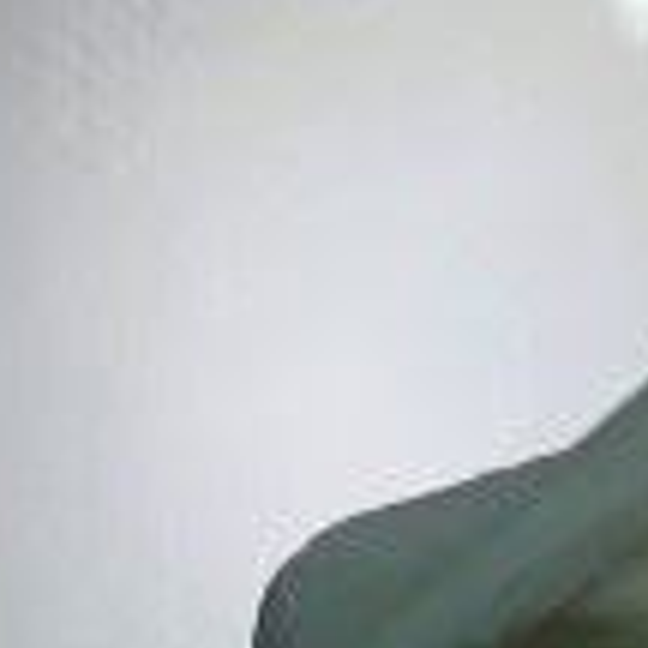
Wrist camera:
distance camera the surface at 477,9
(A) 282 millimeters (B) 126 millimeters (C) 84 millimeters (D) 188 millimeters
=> A
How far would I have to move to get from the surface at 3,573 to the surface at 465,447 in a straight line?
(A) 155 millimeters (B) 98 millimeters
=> B
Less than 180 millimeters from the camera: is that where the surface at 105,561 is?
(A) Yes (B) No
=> B
